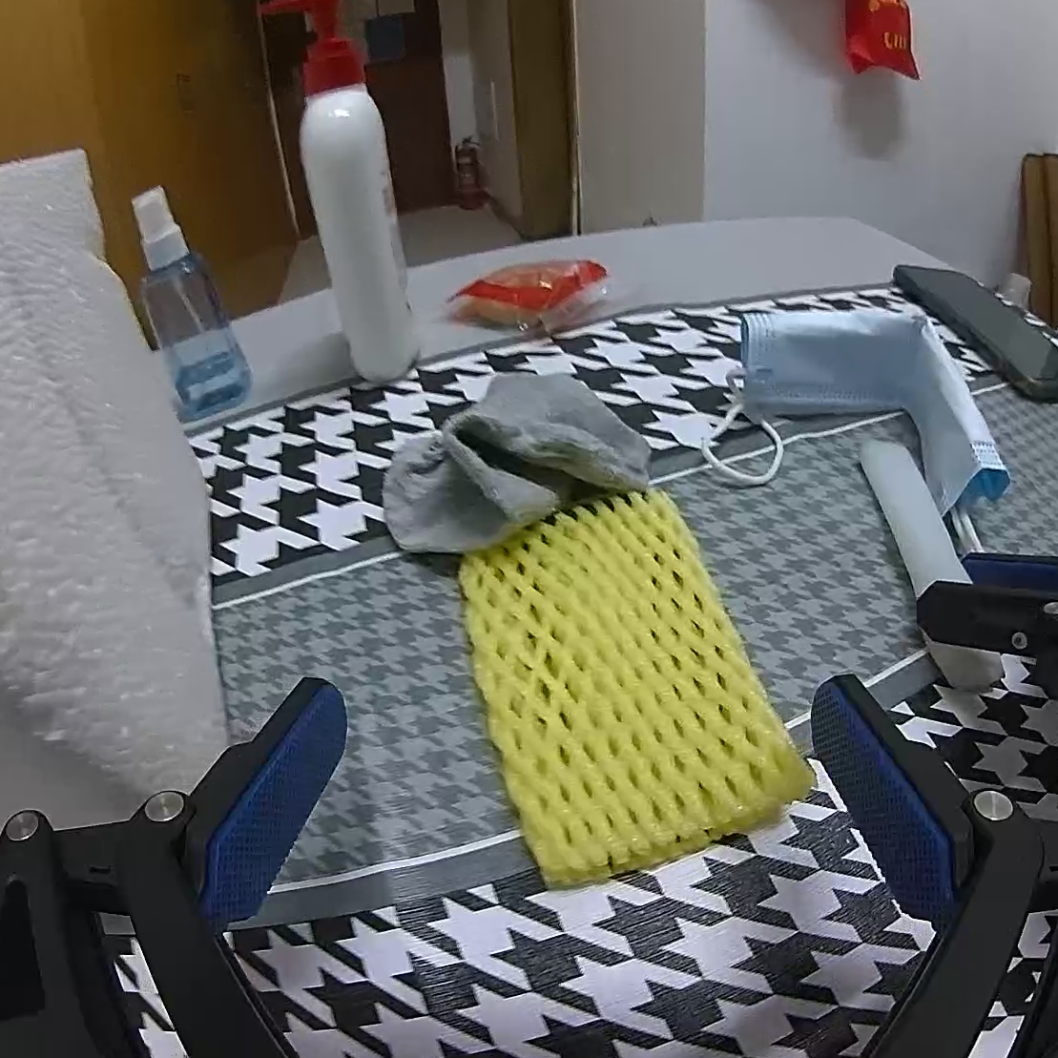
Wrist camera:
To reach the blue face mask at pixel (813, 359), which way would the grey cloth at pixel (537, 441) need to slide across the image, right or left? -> Right
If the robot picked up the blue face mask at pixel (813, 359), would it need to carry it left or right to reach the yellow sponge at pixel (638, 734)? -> Left
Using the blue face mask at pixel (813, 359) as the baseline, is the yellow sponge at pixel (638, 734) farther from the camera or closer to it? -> Closer
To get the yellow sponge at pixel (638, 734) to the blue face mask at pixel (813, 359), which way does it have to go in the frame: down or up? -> Up
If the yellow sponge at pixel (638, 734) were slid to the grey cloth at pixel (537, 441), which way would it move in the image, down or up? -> Up
